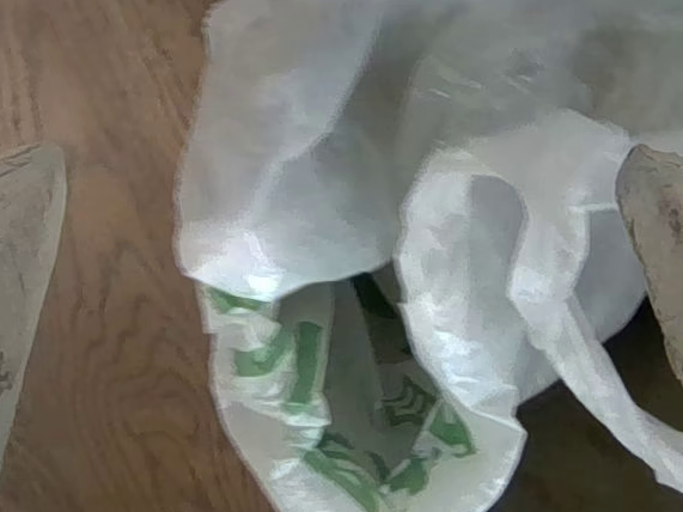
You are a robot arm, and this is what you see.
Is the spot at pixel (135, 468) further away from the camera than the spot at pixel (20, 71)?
Yes.

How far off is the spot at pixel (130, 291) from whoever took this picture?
19.4 inches.

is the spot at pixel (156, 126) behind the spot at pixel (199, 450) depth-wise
No.

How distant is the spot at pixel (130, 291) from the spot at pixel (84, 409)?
3.7 inches.

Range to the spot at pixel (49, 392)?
20.3 inches.

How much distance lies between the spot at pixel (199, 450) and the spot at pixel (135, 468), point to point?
1.9 inches.

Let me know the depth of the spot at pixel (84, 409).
20.5 inches.

